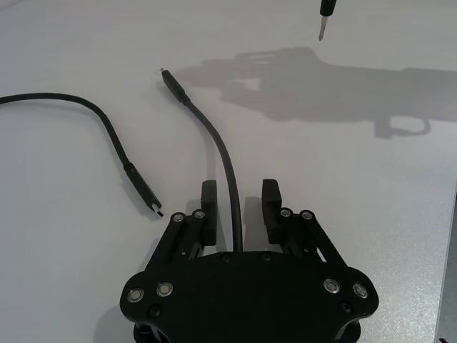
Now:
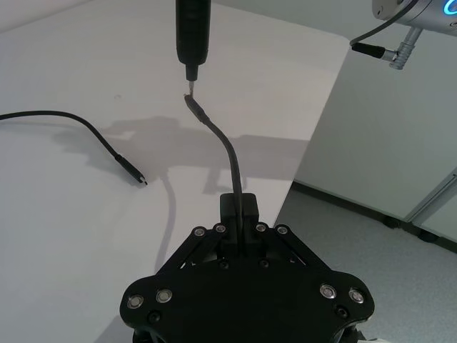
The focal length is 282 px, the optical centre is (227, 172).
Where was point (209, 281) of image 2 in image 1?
on the gripper
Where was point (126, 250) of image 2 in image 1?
hidden
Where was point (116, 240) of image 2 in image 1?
hidden
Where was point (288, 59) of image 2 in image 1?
out of view
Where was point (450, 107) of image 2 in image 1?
out of view
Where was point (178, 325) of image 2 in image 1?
on the gripper
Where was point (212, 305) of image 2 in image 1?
on the gripper
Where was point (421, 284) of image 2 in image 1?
out of view
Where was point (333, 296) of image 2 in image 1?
on the gripper
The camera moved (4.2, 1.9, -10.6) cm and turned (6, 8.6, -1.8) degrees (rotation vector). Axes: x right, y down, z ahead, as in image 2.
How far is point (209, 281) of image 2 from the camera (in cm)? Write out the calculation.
In image 1: it moves with the camera, so can't triangulate
Depth by eye: about 10.3 cm
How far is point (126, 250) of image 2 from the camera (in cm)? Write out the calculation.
In image 1: hidden, so can't triangulate
Depth by eye: about 22.9 cm
